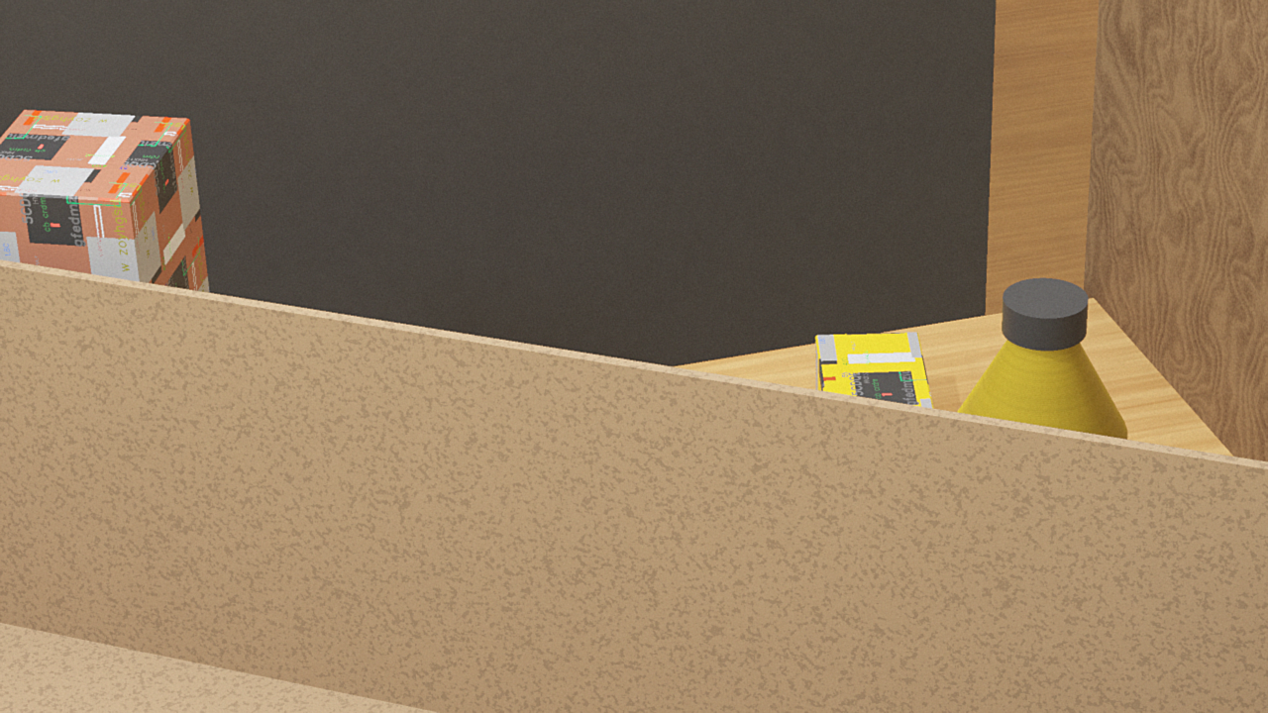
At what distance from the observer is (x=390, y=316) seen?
151.2cm

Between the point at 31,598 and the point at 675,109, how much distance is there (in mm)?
475

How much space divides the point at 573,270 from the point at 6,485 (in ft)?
1.469

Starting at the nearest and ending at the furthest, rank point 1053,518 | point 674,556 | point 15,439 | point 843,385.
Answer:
point 1053,518 < point 674,556 < point 15,439 < point 843,385

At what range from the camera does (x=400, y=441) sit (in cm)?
106.5

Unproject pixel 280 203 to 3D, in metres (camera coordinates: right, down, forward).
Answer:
(-0.176, -0.076, 1.464)

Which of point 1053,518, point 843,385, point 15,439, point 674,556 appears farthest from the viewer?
point 843,385

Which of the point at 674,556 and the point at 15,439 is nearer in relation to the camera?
the point at 674,556

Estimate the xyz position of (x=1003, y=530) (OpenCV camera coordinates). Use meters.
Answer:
(0.125, 0.059, 0.991)

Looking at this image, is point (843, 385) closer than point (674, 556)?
No

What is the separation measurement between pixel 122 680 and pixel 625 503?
23.5 centimetres

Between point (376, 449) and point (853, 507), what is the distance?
181 millimetres

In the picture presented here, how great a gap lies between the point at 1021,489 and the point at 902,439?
0.141 ft

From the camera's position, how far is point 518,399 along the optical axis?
103.7 centimetres

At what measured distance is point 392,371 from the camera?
1.051 m

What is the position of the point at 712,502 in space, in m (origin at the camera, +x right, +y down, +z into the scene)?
(0.028, 0.051, 1.029)

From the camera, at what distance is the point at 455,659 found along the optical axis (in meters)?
1.107

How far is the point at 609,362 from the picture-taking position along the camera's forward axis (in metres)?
1.017

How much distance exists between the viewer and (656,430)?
1.023 m

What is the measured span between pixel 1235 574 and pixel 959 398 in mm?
363

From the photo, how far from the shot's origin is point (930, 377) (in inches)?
52.73

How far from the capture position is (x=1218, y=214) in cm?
124.8
